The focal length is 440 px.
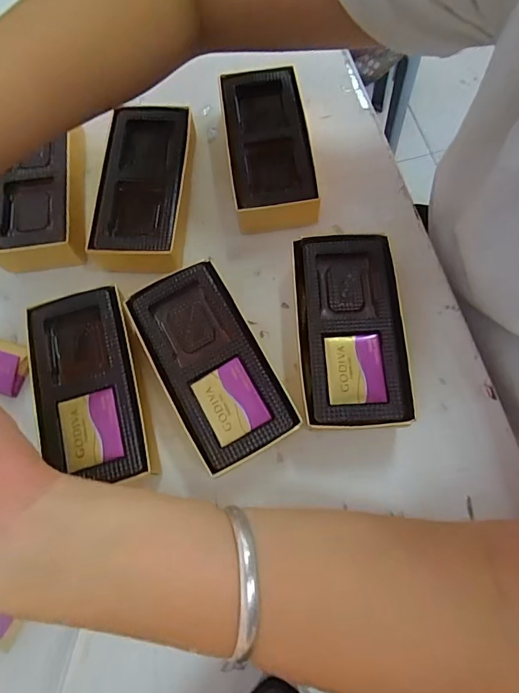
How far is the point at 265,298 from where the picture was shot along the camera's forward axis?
11.65 inches

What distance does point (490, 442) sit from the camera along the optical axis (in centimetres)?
26.9

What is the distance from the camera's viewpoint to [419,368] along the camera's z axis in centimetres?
28.3

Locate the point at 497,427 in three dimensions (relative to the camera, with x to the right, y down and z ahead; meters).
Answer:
(0.143, 0.047, 0.271)

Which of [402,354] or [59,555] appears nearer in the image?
[59,555]

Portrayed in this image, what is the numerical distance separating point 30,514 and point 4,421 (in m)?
0.053

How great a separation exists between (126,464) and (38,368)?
3.05 inches

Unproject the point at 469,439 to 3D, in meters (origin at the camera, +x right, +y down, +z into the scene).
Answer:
(0.125, 0.054, 0.269)

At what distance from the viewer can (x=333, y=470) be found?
0.875ft

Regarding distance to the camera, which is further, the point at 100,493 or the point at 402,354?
the point at 402,354

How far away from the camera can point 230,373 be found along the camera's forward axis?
249 mm

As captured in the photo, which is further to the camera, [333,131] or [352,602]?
[333,131]

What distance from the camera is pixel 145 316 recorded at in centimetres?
25.9

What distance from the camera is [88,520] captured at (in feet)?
0.596

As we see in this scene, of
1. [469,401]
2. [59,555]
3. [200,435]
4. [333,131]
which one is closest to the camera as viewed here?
[59,555]

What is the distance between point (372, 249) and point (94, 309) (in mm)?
173

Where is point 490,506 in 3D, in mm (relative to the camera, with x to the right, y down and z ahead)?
(131, 89, 259)

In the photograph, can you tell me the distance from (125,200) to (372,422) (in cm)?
20.8

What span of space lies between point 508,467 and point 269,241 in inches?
8.01

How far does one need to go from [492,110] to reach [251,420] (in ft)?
0.650

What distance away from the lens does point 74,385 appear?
0.837ft

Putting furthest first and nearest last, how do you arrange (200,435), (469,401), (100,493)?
(469,401) > (200,435) > (100,493)

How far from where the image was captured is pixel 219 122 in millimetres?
330
